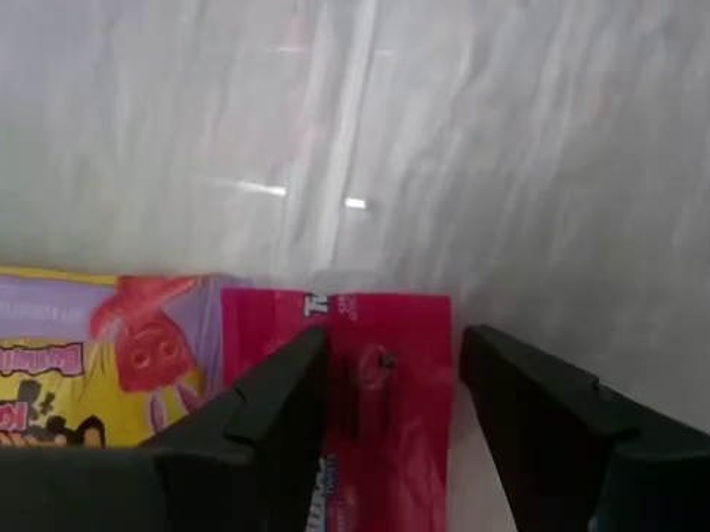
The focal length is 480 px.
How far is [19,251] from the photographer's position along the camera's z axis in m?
0.113

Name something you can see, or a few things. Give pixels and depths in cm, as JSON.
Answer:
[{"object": "red packet", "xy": [388, 399], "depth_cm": 9.6}, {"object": "yellow packet", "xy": [40, 377], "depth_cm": 9.4}]

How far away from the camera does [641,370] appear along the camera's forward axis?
92mm

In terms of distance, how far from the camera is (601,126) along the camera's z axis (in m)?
0.090

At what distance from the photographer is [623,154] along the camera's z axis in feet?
0.293

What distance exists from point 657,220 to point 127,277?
105 mm

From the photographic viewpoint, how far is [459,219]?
96mm

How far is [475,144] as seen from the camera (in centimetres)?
9.4

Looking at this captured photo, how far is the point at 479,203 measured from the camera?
0.310ft

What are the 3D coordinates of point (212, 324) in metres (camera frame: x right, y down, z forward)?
(-0.030, 0.013, 0.102)

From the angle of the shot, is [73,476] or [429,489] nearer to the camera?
[73,476]

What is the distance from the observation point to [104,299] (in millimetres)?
97

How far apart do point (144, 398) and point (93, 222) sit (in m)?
0.042

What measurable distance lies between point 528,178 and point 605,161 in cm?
1.4

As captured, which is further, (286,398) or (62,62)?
(62,62)

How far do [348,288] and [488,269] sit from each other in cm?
2.9

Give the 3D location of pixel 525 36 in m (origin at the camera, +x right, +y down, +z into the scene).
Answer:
(0.032, -0.043, 0.090)

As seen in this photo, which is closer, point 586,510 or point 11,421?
point 586,510
